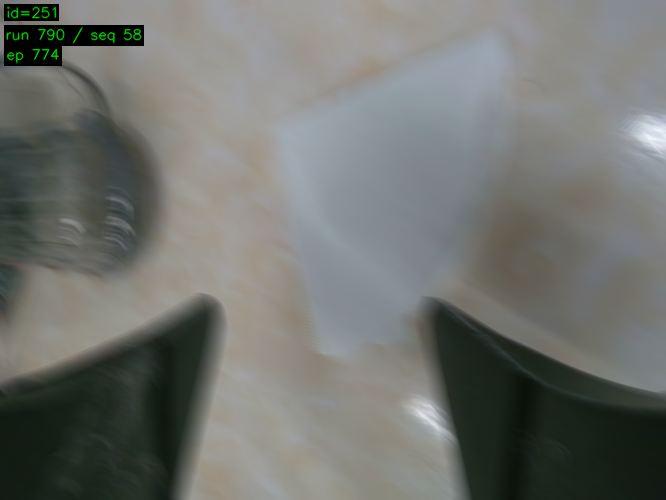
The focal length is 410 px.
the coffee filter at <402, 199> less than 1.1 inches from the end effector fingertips No.
